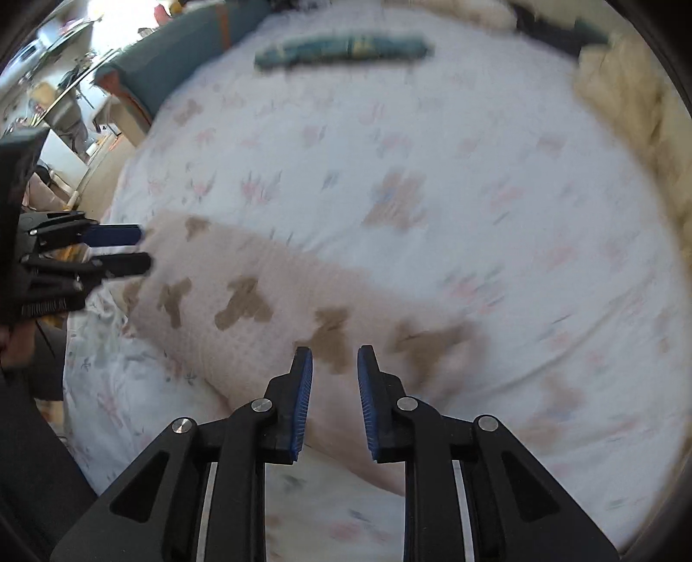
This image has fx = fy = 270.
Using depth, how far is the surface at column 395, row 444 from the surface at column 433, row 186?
25.0 cm.

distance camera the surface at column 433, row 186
24.8 cm.

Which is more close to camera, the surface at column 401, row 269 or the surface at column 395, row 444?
The surface at column 395, row 444.

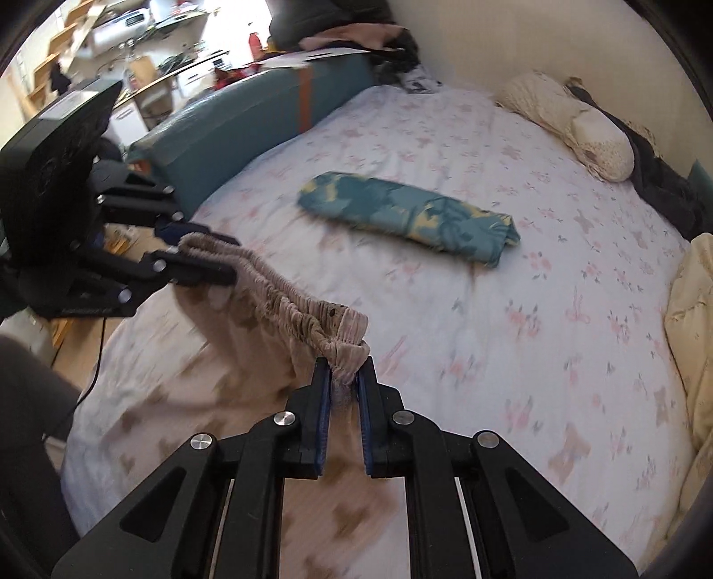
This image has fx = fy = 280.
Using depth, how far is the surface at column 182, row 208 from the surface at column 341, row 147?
38.0 cm.

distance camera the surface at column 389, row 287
36.3 cm.

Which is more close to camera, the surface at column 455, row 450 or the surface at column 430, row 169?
The surface at column 455, row 450.

